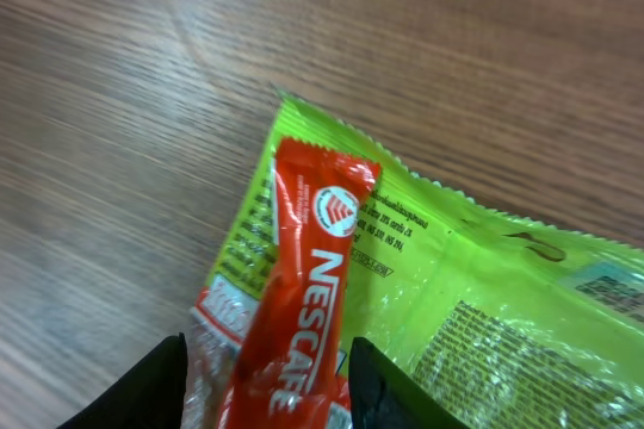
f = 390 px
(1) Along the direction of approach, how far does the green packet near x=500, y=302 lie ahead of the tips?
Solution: 21 mm
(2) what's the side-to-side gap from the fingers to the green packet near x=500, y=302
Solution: 69 mm right
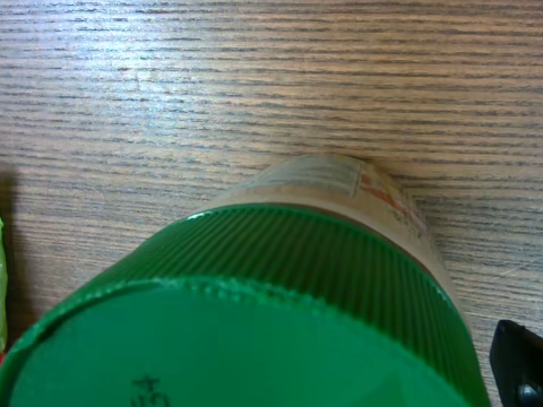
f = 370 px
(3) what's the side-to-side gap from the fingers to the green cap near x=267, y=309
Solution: 5 mm left
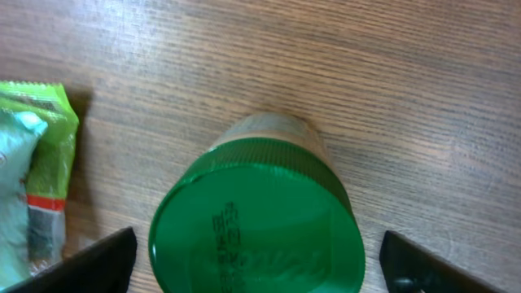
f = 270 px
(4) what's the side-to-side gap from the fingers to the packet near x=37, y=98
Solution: 128 mm left
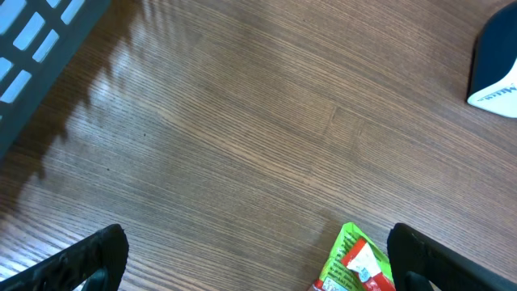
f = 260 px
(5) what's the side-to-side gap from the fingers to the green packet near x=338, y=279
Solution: 74 mm right
